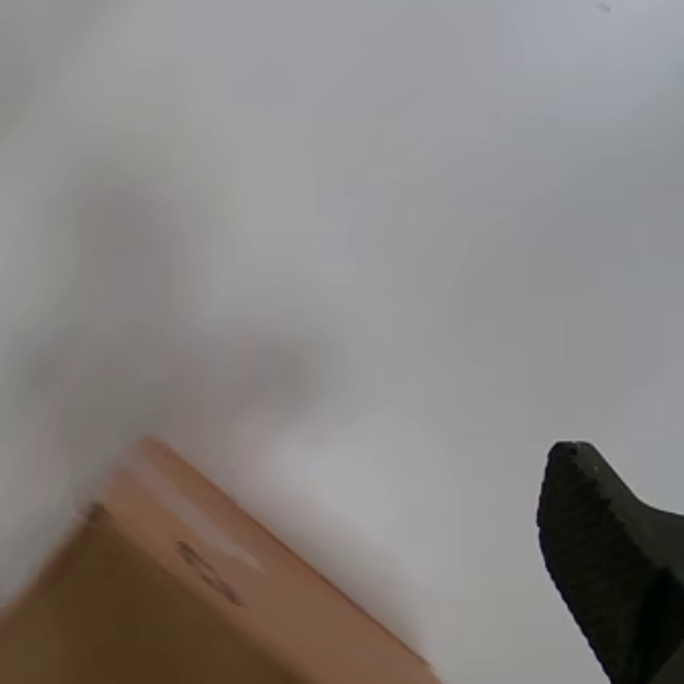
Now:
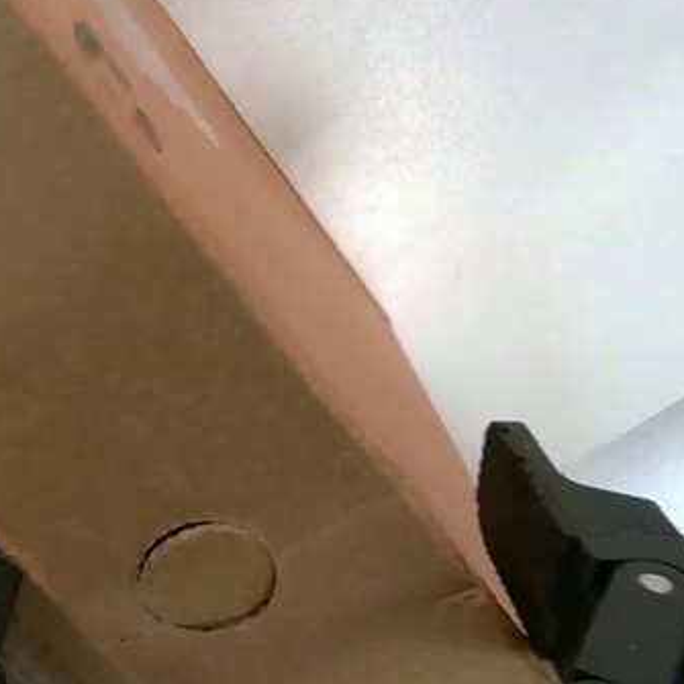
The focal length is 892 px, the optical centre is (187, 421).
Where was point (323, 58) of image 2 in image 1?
[286, 471]
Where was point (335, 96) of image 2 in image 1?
[302, 496]
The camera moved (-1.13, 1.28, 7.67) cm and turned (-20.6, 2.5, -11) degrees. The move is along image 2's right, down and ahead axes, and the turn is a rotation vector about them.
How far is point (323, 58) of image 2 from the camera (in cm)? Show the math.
Match in image 1: (286, 471)
Lens distortion: small
With the camera's turn undone = (286, 471) rotated by (20.6, -2.5, 11) degrees = (270, 160)
Shift in y = 160 − 58 = 102 px
Pixels from centre = 160 − 421 = -261 px
Depth = (focal length × move down − pixels from centre × move ahead) ÷ shift = (892 × 1.28 − (-261) × 7.67) ÷ 102 = (1141.76 − (-2001.87)) ÷ 102 = 3143.63 ÷ 102 = 30.8 cm
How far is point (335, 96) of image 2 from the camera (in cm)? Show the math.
Match in image 1: (302, 496)
Lens distortion: small
With the camera's turn undone = (302, 496) rotated by (20.6, -2.5, 11) degrees = (280, 189)
Shift in y = 189 − 96 = 93 px
Pixels from centre = 189 − 421 = -232 px
Depth = (focal length × move down − pixels from centre × move ahead) ÷ shift = (892 × 1.28 − (-232) × 7.67) ÷ 93 = (1141.76 − (-1779.44)) ÷ 93 = 2921.2 ÷ 93 = 31.4 cm
